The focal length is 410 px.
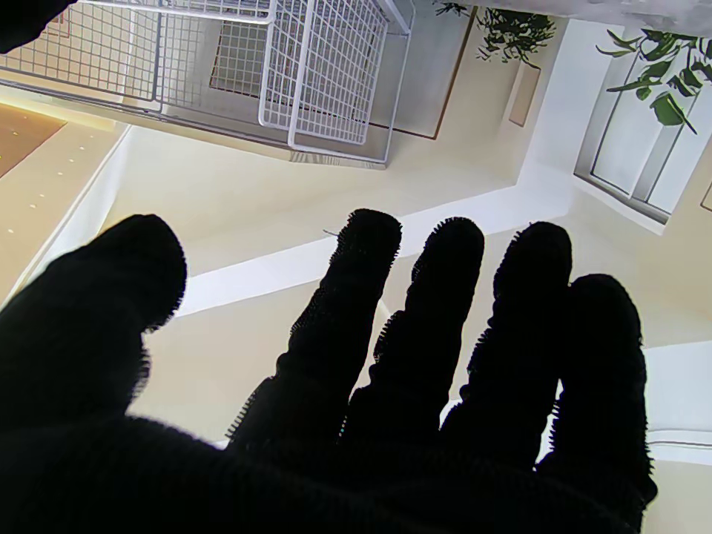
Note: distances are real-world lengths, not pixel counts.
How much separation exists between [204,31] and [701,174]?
66.6cm

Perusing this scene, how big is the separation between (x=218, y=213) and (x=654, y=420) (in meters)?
0.631

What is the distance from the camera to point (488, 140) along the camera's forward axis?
48.4 cm

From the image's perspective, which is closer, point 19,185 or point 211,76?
point 211,76

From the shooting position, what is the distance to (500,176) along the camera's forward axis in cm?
48.2

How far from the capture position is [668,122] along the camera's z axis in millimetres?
448

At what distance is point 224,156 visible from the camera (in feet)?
1.949

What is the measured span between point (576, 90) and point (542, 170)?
9.9 cm

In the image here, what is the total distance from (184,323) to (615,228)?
600 mm

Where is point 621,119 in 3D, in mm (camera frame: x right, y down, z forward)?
(306, -170, 464)

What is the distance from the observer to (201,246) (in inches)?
23.99

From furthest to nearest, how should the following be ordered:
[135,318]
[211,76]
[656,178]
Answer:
[211,76] > [656,178] > [135,318]

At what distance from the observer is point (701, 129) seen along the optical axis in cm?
43.7

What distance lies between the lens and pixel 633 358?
0.319ft

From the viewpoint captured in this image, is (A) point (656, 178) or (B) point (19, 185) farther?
(B) point (19, 185)

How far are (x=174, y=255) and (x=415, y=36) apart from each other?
1.670ft

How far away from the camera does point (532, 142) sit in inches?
18.62

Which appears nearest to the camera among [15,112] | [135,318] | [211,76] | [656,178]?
[135,318]

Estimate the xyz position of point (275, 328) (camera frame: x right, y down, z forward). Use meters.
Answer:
(-0.114, 0.088, 0.575)

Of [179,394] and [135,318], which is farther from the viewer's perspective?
[179,394]

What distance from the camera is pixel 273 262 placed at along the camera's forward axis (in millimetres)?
573

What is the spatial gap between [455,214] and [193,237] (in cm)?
38.4

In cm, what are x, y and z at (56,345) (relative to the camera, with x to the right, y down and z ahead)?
(-4.5, 1.2, 6.2)
